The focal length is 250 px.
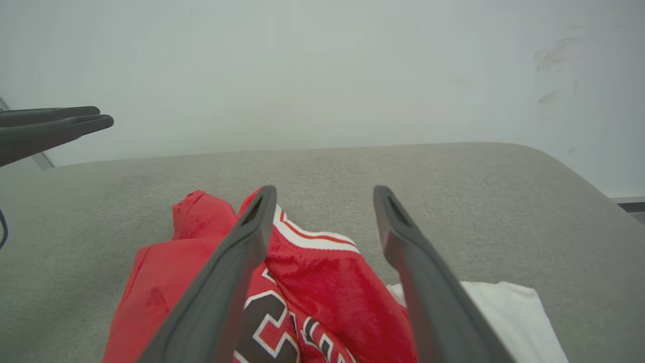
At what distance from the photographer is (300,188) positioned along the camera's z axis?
13.63 inches

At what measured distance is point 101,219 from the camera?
0.329 m

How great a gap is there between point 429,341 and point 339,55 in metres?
0.545

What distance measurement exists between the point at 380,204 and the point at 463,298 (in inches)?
1.68

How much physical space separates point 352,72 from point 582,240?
18.12 inches

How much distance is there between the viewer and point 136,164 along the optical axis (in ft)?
1.581

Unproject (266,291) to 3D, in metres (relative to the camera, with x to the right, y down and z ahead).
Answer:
(-0.039, 0.079, 0.172)

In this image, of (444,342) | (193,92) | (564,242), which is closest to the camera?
(444,342)

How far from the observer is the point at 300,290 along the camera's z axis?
0.179 metres

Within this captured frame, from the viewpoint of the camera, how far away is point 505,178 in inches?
13.15

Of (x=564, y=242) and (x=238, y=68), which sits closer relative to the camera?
(x=564, y=242)

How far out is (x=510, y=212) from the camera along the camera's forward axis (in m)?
0.281

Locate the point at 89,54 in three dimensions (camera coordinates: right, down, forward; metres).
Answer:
(-0.542, -0.294, 0.547)

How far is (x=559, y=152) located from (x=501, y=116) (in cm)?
19.9

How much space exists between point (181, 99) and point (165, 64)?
0.080 metres

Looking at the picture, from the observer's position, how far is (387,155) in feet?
1.368

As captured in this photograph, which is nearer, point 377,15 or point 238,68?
point 377,15

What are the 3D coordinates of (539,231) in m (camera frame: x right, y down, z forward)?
(0.233, 0.056, 0.255)

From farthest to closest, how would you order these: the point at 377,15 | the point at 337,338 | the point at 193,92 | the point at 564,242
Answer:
the point at 193,92 → the point at 377,15 → the point at 564,242 → the point at 337,338

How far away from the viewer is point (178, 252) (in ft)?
0.635

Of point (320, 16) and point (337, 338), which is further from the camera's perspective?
point (320, 16)

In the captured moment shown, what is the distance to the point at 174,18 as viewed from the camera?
498mm

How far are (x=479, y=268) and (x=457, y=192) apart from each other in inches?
4.48
